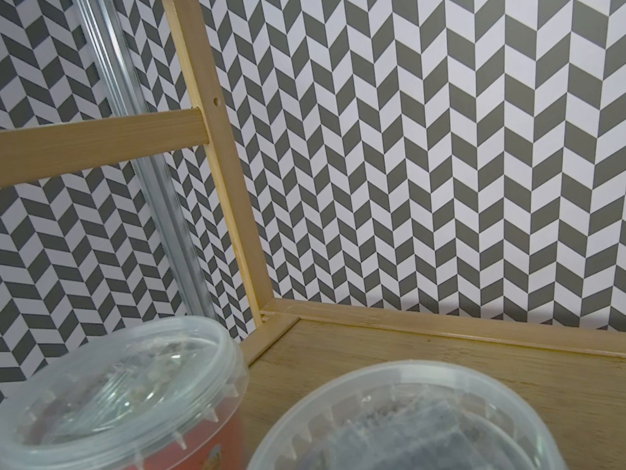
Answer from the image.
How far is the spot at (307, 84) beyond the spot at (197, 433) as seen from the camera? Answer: 0.329 m
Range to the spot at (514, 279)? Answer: 0.375 m
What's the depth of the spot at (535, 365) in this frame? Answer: 0.179 m
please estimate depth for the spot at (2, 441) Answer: 0.113 m
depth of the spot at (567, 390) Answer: 0.160 m
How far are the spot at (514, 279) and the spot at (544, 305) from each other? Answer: 0.040 m
